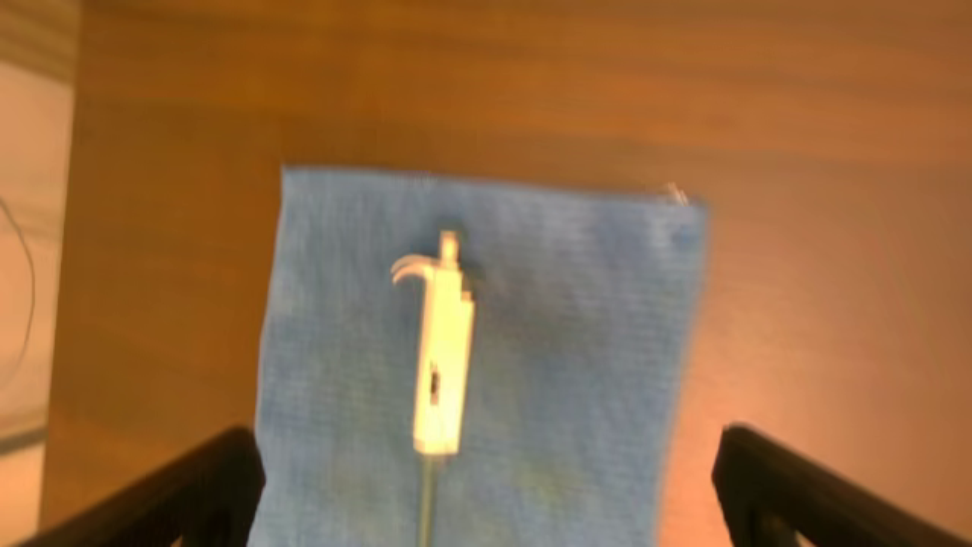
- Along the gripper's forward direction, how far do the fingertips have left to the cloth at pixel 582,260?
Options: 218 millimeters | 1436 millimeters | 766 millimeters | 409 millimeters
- 218 millimeters
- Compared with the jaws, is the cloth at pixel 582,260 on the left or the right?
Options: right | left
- right
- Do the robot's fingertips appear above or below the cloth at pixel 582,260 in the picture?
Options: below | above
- below
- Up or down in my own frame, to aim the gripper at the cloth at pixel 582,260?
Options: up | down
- down
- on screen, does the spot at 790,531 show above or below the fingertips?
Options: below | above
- below
